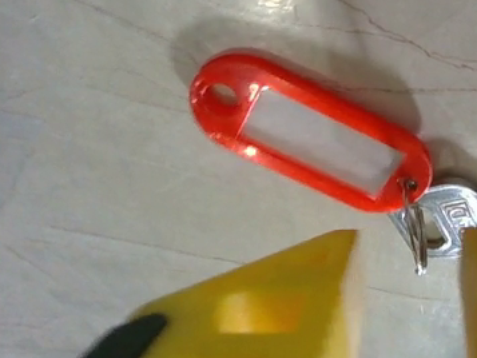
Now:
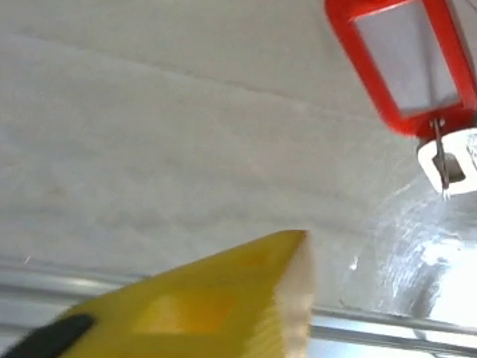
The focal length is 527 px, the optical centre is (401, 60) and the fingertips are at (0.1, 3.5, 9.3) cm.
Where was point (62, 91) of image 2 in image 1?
[87, 266]
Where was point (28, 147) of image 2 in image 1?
[69, 305]
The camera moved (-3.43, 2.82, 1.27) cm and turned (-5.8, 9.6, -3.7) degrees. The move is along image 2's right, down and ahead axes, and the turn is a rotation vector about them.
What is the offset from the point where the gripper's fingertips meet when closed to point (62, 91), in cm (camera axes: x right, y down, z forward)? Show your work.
In image 1: (87, 266)
Lens distortion: small
Corrected for the turn = (87, 266) rotated by (5.8, -9.6, 3.7) degrees = (-46, 203)
Shift in y = 203 - 91 = 112 px
Pixels from centre = 203 - 60 = 143 px
Depth = (focal length · move down - pixels from centre · move ahead) / shift = (527 · 2.82 - 143 · 1.27) / 112 = (1486.14 - 181.61) / 112 = 1304.53 / 112 = 11.6 cm
Right of the camera = (x - centre x) · depth / focal length = (62 - 401) · 11.6 / 527 = -7.5 cm
Down from the camera = (y - centre y) · depth / focal length = (91 - 60) · 11.6 / 527 = 0.7 cm
From the fingertips = (right, down, depth) - fingertips = (-7.5, 0.7, 11.6) - (0.1, 3.5, 9.3) = (-7.6, -2.8, 2.3) cm
Would the fingertips close on that exact spot? no
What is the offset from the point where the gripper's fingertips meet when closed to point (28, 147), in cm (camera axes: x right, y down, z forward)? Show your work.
In image 1: (69, 305)
Lens distortion: small
Corrected for the turn = (69, 305) rotated by (5.8, -9.6, 3.7) degrees = (-68, 244)
Shift in y = 244 - 147 = 97 px
Pixels from centre = 244 - 60 = 184 px
Depth = (focal length · move down - pixels from centre · move ahead) / shift = (527 · 2.82 - 184 · 1.27) / 97 = (1486.14 - 233.68) / 97 = 1252.46 / 97 = 12.9 cm
Right of the camera = (x - centre x) · depth / focal length = (28 - 401) · 12.9 / 527 = -9.1 cm
Down from the camera = (y - centre y) · depth / focal length = (147 - 60) · 12.9 / 527 = 2.1 cm
From the fingertips = (right, down, depth) - fingertips = (-9.1, 2.1, 12.9) - (0.1, 3.5, 9.3) = (-9.2, -1.4, 3.6) cm
Would the fingertips close on that exact spot? no
